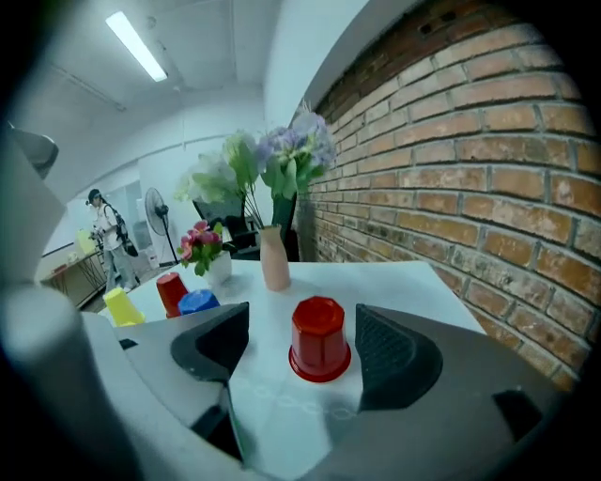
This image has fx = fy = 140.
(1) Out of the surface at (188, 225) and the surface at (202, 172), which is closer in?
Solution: surface at (202, 172)
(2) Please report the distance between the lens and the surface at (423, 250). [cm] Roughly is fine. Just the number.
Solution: 31
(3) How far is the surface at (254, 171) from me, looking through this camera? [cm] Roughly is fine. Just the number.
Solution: 18
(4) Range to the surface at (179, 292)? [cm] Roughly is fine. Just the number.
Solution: 21
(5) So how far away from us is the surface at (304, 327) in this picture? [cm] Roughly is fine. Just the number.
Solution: 11
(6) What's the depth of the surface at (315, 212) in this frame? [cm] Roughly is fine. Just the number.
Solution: 103
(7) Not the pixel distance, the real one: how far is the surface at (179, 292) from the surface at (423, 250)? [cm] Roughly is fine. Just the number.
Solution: 56
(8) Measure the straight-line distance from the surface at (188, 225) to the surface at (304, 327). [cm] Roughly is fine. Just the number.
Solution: 280
